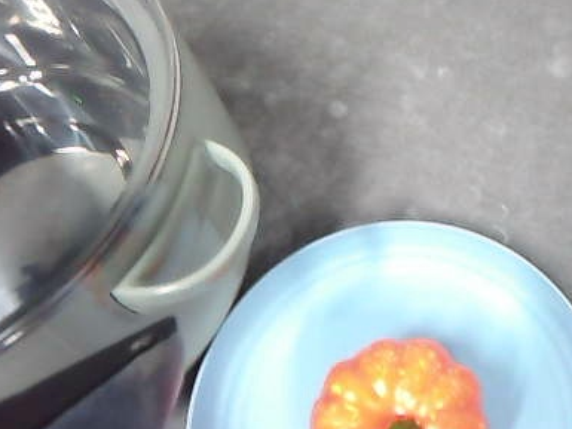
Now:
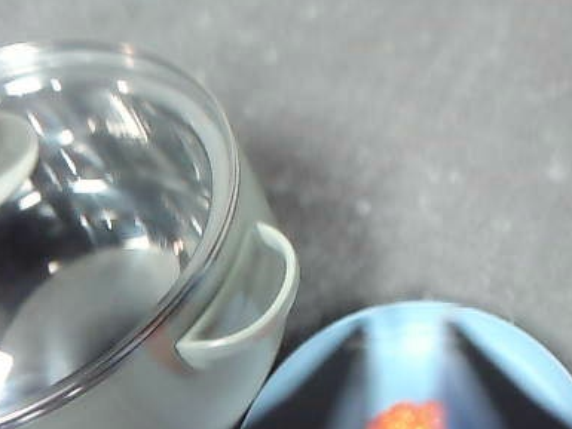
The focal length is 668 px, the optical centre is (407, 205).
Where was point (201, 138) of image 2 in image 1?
[132, 29]
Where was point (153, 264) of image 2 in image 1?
[94, 178]
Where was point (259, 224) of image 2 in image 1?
[208, 142]
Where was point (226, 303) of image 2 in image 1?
[176, 232]
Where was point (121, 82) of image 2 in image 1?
out of view
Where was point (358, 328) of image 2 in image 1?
[333, 251]
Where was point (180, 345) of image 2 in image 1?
[118, 291]
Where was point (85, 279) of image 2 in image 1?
[17, 196]
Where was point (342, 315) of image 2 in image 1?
[315, 235]
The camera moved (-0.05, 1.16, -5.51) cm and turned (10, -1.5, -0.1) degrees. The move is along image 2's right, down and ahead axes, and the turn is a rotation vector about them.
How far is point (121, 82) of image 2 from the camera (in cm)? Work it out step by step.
Same point in image 1: out of view, so can't triangulate
Depth by eye: about 39.1 cm
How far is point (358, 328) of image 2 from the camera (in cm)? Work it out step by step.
Same point in image 1: (333, 251)
Lens distortion: small
Corrected for the turn = (333, 251) rotated by (-10, 1.5, 0.1) degrees = (349, 370)
Disparity in y = 370 - 328 = 42 px
Pixels from centre = 370 - 205 = 165 px
Depth = (focal length * move down - pixels from centre * move ahead) / disparity = (668 * 1.16 - 165 * (-5.51)) / 42 = (774.88 - (-909.15)) / 42 = 1684.03 / 42 = 40.1 cm
